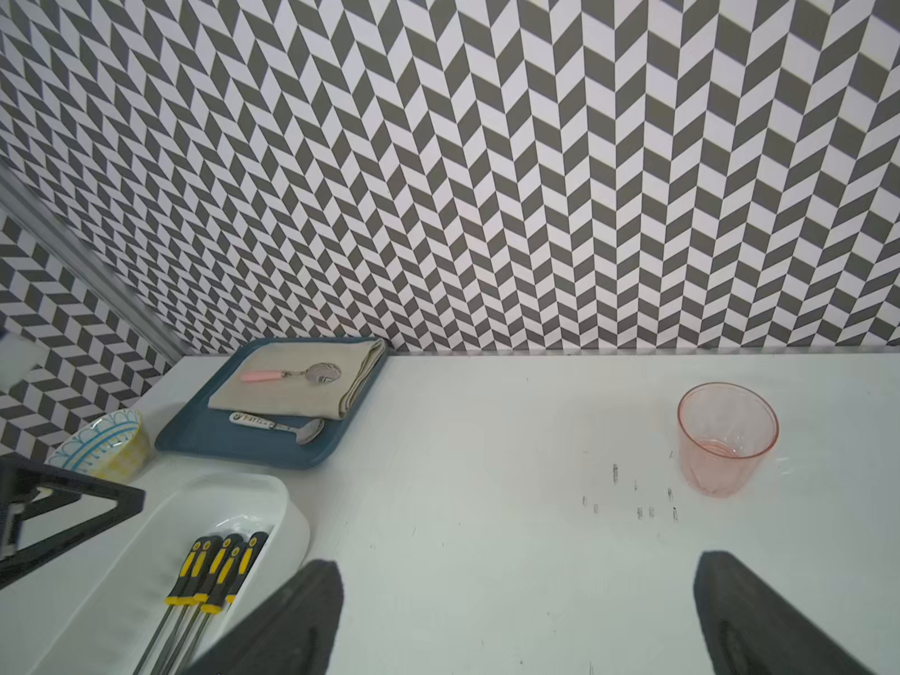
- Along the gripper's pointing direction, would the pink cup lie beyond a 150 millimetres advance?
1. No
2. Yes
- 2
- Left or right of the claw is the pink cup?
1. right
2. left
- 1
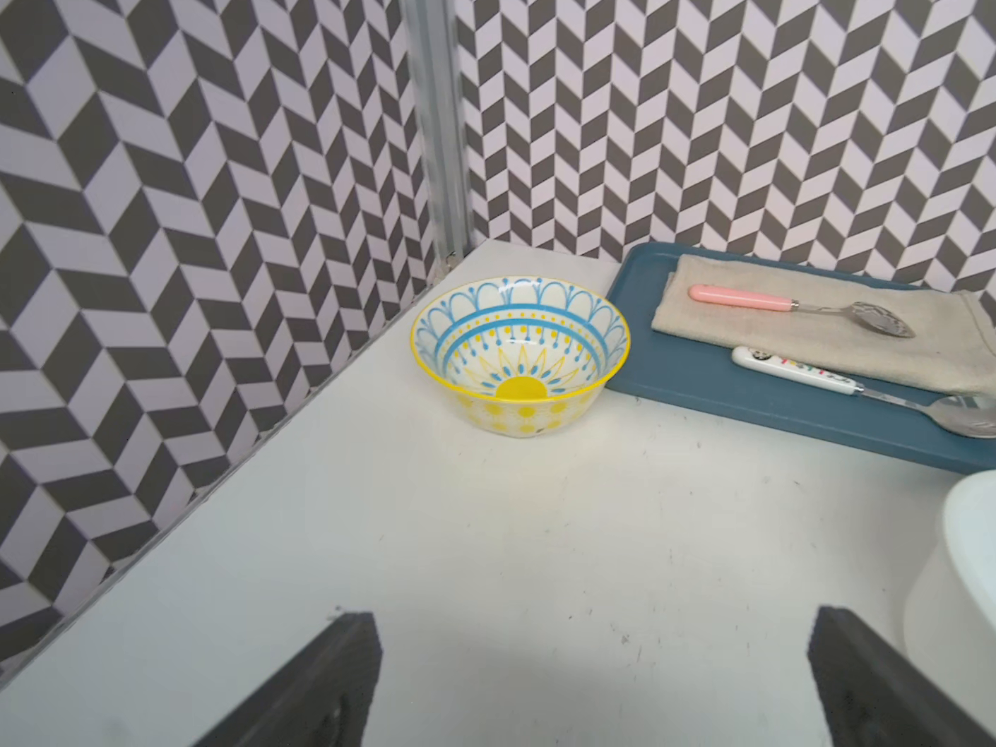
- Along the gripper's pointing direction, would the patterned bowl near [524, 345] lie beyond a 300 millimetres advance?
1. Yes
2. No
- 2
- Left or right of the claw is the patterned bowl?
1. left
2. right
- 1
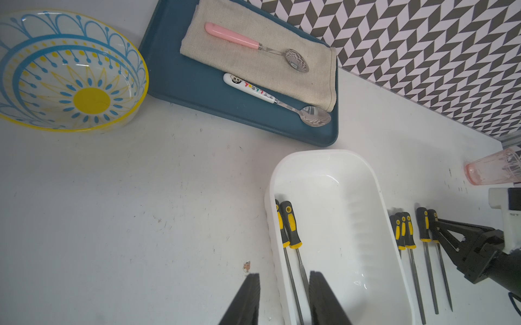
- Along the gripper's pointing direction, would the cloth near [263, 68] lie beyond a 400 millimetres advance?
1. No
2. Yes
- 1
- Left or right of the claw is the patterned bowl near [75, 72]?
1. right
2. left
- 2
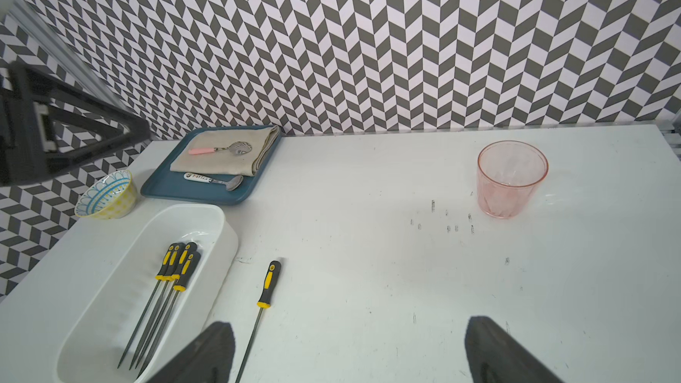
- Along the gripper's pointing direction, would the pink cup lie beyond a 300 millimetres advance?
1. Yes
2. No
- 2
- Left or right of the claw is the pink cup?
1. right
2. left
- 1
